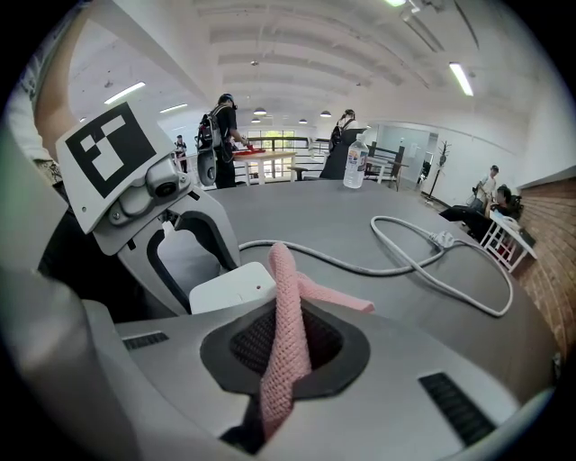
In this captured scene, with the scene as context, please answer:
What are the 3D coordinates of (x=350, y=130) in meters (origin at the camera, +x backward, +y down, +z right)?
(-1.111, -0.990, 0.602)

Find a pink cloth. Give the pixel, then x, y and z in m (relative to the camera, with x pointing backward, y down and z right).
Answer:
[286, 316], at (-0.075, 0.054, -0.002)

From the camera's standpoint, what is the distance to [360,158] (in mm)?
425

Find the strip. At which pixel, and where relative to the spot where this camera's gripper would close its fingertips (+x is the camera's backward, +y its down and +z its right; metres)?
[229,289], offset (-0.013, 0.006, -0.052)

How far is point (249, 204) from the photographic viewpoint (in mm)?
348

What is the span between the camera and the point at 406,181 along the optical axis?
3857mm

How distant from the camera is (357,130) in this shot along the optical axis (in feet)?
3.392

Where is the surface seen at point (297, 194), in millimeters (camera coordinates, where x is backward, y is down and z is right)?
(-419, -111, 23)

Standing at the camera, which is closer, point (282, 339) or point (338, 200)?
point (282, 339)

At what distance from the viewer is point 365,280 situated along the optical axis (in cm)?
16.2

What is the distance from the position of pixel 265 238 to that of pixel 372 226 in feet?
0.721

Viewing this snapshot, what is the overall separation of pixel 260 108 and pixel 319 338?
574.3 cm

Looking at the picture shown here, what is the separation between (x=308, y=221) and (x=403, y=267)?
19.4cm

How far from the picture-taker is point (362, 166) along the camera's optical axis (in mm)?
441

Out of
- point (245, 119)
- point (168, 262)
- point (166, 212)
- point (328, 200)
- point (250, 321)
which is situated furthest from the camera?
point (245, 119)

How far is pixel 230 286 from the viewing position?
0.122 m

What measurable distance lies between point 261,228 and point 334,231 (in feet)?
0.464

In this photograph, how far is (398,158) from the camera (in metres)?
3.465
